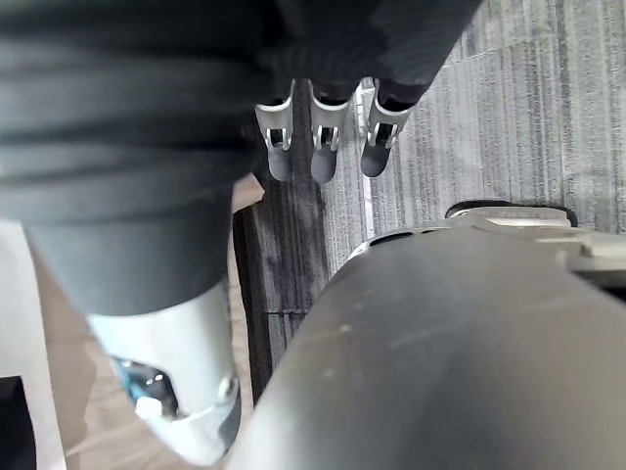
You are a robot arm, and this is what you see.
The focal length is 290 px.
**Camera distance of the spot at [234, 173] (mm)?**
Approx. 57 millimeters

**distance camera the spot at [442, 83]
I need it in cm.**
Approx. 52.3 centimeters

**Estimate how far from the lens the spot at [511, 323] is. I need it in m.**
Approx. 0.078 meters

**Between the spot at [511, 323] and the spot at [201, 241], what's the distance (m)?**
Approx. 0.080 meters

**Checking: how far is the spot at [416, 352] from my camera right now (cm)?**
Approx. 7.6 centimeters

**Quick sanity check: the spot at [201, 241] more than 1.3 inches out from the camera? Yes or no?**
Yes

